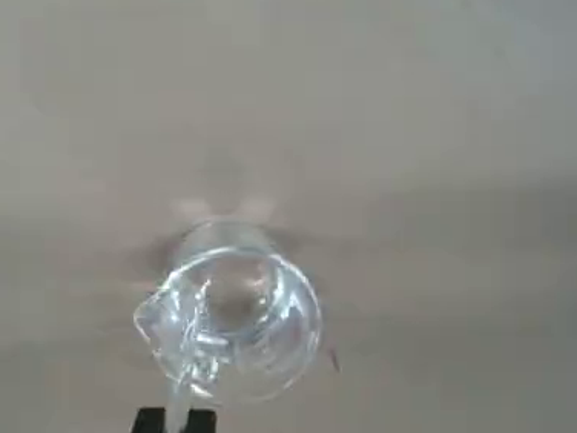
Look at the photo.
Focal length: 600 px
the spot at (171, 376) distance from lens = 10.0 in.
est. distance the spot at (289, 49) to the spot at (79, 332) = 6.3 in.
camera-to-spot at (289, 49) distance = 10.4 in.
